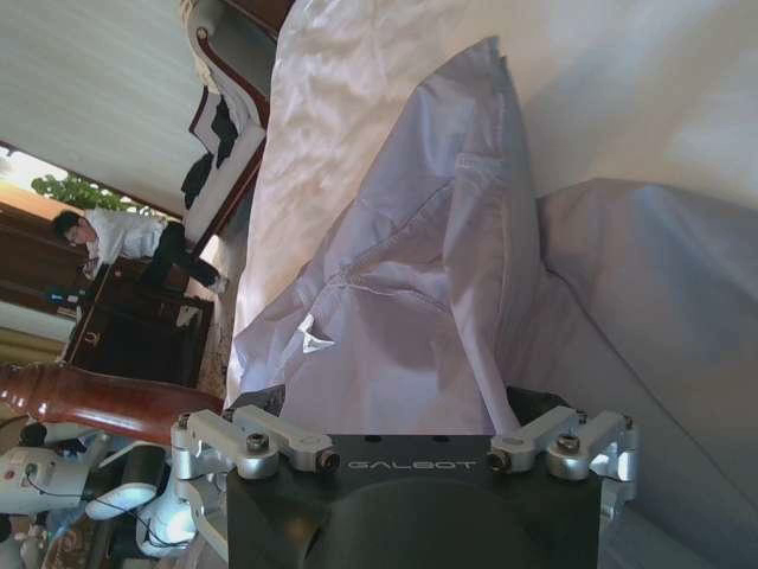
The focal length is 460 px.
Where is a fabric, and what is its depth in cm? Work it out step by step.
Position in the image: (172, 254)
Opposite edges: (155, 250), (214, 280)
Size in the image = √((214 - 155)² + (280 - 250)²) = 66 px
Actual size ≈ 48.4 cm
Depth = focal length · actual size / size in the image = 460 · 48.4 / 66 = 337.3 cm
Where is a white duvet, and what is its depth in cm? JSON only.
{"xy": [637, 89], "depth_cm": 26.6}
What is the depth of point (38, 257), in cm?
410.9
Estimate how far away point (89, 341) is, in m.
3.00
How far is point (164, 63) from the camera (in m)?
3.28
